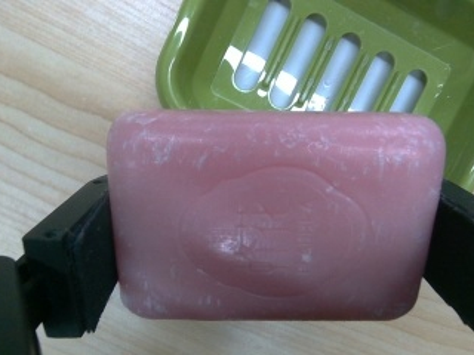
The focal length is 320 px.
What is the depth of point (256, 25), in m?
0.139
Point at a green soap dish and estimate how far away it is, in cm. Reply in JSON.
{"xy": [433, 58], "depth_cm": 14.2}
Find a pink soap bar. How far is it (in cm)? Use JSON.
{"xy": [274, 203], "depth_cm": 6.7}
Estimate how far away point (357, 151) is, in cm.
6.5
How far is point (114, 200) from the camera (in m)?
0.071
